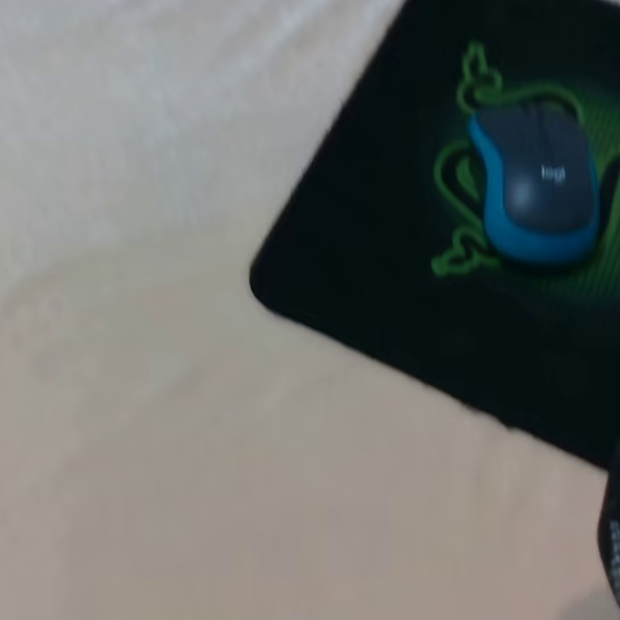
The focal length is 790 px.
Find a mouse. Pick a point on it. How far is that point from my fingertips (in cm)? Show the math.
Where the fingertips would meet: pixel (262, 504), depth ≈ 12.4 cm
Mouse: pixel (539, 179), depth ≈ 36.6 cm
Forward = object depth - fingertip depth = 36.6 - 12.4 = 24.2 cm
Right of the fingertips ≈ 13.4 cm
Down from the fingertips ≈ -9.1 cm
Total distance = sqrt(forward^2 + right^2 + down^2) = sqrt(24.2^2 + 13.4^2 + (-9.1)^2) = 29.1 cm
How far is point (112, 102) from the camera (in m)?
0.43
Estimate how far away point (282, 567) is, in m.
0.32
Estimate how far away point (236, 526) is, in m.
0.33
